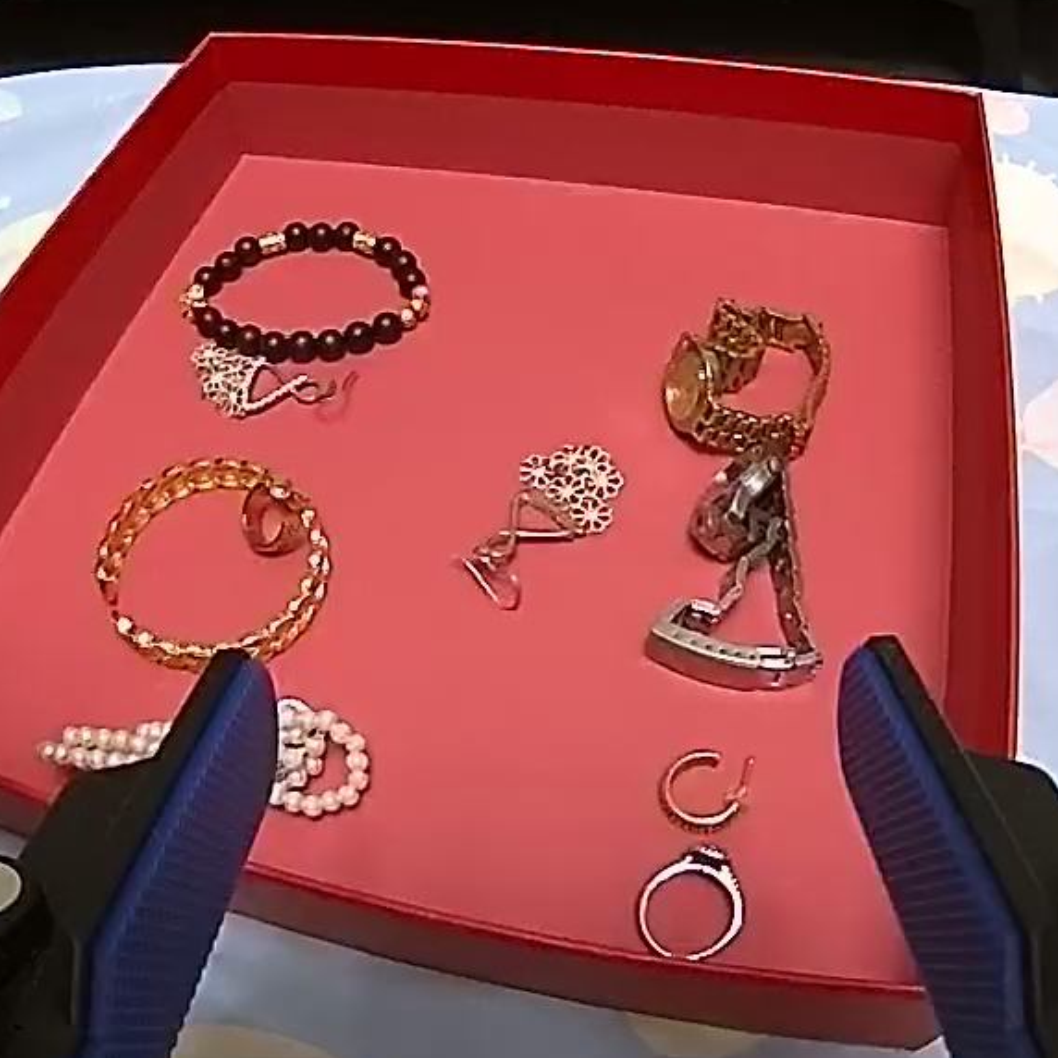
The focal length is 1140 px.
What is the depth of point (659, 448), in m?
0.282
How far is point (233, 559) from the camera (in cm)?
26.5
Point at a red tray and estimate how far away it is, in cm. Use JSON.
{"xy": [574, 198], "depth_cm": 35.3}
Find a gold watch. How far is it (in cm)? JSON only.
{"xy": [709, 367], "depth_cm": 27.8}
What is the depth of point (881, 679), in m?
0.104
